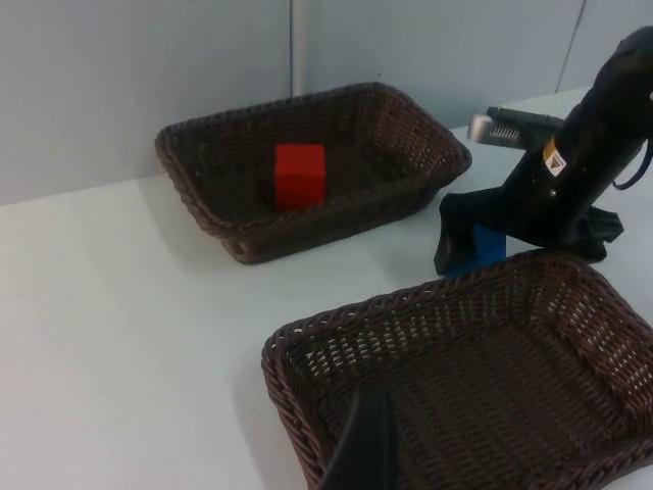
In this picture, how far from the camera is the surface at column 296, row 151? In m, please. about 0.631 m
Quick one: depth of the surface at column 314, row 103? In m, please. about 0.707 m
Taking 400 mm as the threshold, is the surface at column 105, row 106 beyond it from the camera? yes
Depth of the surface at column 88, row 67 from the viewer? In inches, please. about 23.5 in
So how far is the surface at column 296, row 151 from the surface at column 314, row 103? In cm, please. about 10.2 cm
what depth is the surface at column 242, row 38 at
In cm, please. about 64.1 cm
